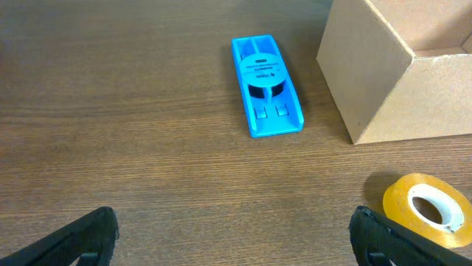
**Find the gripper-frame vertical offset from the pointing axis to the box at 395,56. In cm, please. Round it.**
The gripper's vertical error to the box at 395,56, expressed in its own frame, is 5cm up.

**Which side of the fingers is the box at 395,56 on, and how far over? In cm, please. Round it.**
Centering the tool tip on the box at 395,56 calls for a sideways translation of 11cm right.

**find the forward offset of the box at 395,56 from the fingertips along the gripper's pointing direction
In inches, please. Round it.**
Projected onto the approach axis, the distance from the fingertips to the box at 395,56 comes to 4in.

